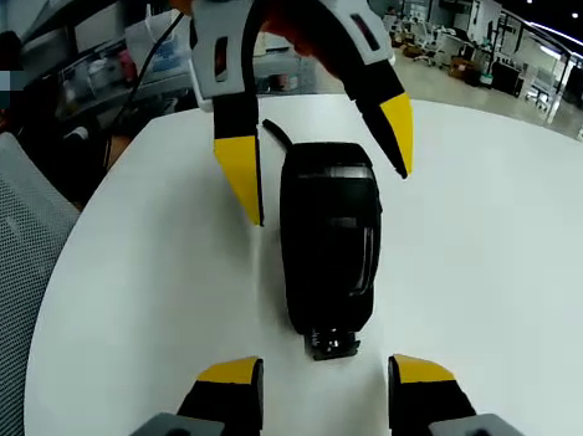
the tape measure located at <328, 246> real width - 0.045 m
